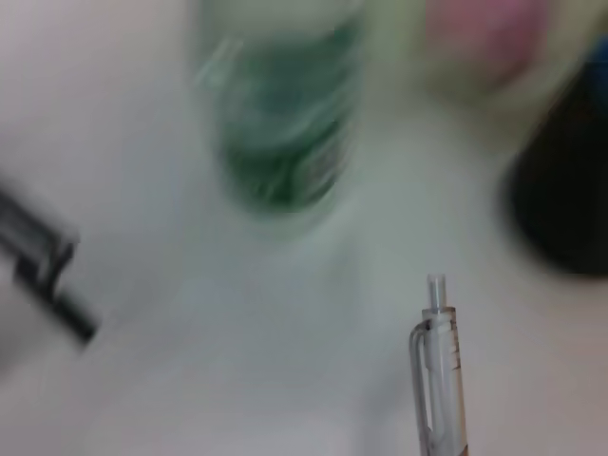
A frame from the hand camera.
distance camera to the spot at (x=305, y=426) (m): 0.270
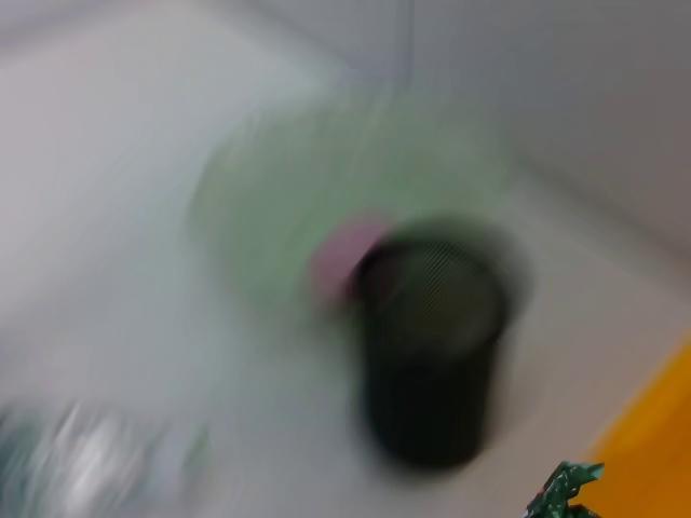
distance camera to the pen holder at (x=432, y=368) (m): 0.311
